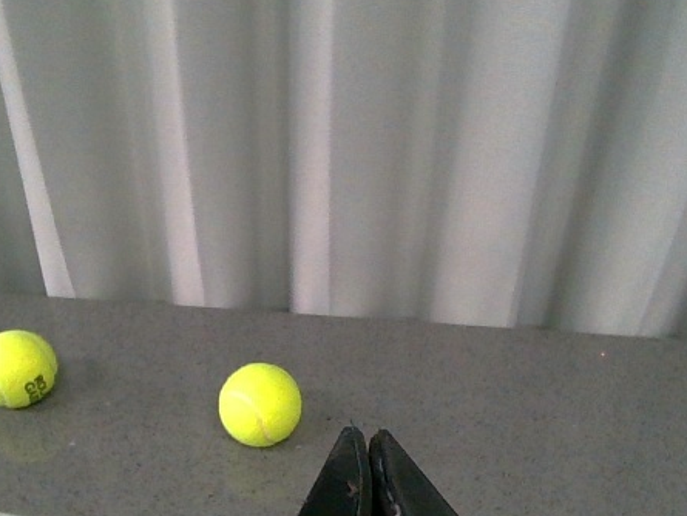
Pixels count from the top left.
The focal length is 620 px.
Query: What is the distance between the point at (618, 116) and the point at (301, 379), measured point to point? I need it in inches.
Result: 15.6
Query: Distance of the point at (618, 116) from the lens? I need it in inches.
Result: 24.4
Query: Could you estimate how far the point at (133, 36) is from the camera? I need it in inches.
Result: 23.2
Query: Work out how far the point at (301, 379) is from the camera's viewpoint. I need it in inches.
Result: 23.2
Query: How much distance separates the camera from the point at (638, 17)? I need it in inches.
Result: 22.8
